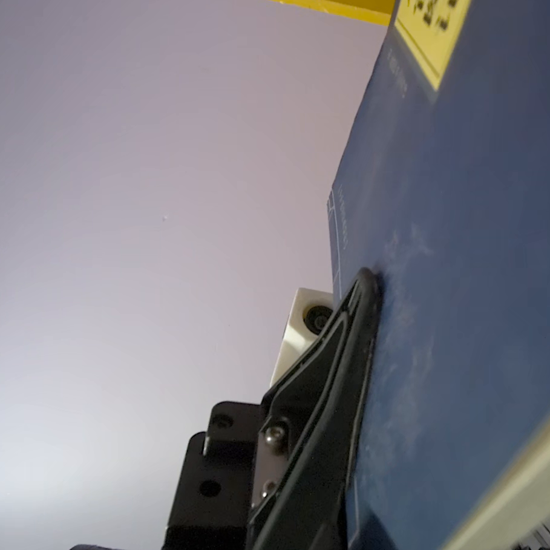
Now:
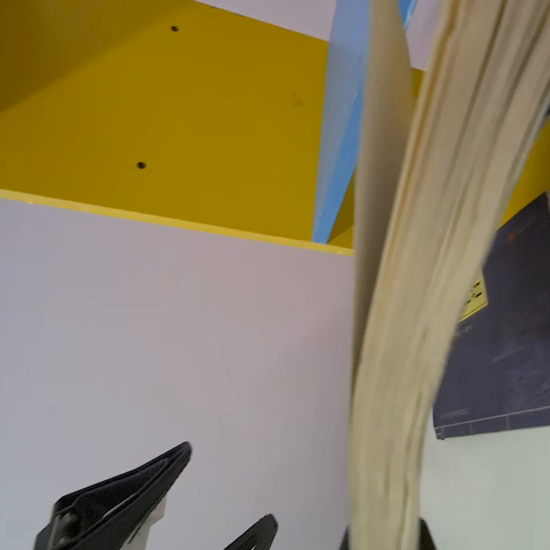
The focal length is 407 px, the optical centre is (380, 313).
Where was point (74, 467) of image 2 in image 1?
[262, 281]
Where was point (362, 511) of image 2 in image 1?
moved
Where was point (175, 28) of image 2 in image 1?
out of view
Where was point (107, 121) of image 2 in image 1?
out of view
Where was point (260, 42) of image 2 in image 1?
out of view
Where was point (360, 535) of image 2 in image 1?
moved
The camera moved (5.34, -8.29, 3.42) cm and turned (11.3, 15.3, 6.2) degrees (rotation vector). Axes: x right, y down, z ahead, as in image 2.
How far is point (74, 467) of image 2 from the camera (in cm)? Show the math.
Same point in image 1: (262, 281)
Lens distortion: small, but non-square pixels can throw off triangulation
Depth ≈ 51.7 cm
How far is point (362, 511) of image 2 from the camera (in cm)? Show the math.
Same point in image 1: it moved, so can't triangulate
Depth ≈ 6.8 cm
